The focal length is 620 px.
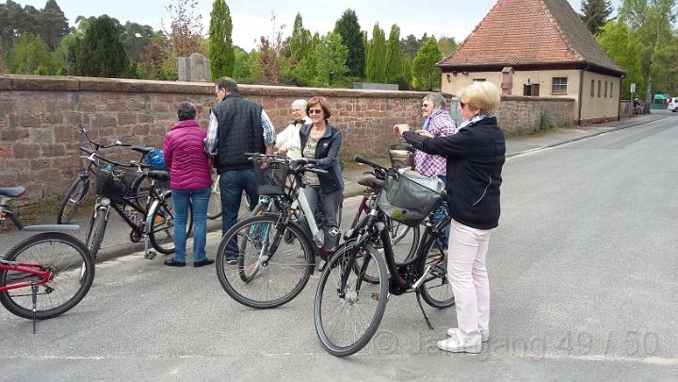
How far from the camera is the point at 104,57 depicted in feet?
91.2

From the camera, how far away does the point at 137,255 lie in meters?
7.12

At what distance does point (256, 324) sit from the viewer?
481 centimetres

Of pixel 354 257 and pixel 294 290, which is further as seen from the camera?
pixel 294 290

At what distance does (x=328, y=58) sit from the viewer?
1177 inches

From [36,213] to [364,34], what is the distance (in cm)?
3965

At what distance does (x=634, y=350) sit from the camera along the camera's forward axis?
4348 millimetres

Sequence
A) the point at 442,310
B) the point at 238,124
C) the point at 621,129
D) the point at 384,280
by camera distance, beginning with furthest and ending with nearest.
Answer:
the point at 621,129 > the point at 238,124 > the point at 442,310 > the point at 384,280

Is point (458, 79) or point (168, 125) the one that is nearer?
point (168, 125)

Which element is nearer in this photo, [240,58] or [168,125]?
[168,125]

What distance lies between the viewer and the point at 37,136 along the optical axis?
8477 mm

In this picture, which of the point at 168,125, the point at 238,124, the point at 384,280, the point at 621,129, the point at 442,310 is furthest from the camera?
the point at 621,129

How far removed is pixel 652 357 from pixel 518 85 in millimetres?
34645

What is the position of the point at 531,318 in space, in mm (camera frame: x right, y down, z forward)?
(1560, 1030, 4992)

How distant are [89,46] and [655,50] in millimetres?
63321

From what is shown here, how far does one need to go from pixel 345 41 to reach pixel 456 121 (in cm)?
2404

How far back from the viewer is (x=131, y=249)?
7.21 metres

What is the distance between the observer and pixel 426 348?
14.4 feet

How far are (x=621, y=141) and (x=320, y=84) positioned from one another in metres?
13.6

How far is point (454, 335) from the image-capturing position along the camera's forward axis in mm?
4410

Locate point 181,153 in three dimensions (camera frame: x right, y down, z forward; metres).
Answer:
(-1.59, -0.38, 6.21)

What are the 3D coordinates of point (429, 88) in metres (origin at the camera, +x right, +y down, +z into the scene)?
(7.72, -8.72, 52.34)

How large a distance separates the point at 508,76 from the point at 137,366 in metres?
32.7
